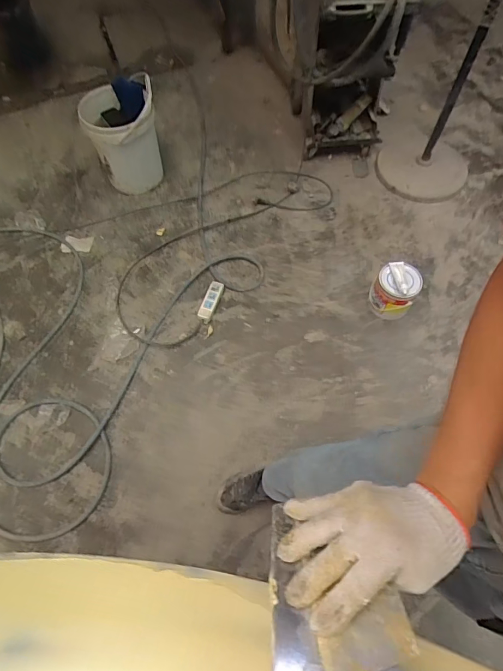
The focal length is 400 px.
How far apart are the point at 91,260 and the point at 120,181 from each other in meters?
0.348

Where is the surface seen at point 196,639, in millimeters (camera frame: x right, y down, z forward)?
(-45, 247, 323)

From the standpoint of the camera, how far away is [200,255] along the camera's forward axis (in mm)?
1592

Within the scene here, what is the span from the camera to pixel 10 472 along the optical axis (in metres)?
1.262

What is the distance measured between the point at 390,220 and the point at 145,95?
1.088 metres

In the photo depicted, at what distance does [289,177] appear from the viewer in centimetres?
177.5

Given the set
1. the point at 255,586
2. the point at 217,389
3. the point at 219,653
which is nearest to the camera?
the point at 219,653

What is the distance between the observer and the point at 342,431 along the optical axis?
4.372 feet

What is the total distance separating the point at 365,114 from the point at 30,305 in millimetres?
1604

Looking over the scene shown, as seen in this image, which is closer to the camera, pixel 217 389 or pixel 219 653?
pixel 219 653

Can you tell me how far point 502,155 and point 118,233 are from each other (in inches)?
70.39

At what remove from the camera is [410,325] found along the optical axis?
1482mm

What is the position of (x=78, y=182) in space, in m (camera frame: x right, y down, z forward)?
(-0.738, -0.654, 1.700)

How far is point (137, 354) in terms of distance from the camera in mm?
1423

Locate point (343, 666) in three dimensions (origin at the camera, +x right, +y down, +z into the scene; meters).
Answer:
(0.071, 0.254, 0.305)

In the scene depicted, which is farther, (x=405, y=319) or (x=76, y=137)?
(x=76, y=137)

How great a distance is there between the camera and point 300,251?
1637mm

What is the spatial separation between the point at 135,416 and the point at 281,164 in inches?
48.86

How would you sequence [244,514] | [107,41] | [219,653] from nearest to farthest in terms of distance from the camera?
[219,653]
[244,514]
[107,41]

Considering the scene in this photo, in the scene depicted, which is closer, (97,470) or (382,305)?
(97,470)

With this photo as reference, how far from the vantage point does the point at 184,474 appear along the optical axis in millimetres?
1272

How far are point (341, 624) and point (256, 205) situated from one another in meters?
1.585

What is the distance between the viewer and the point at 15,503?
1.226 m
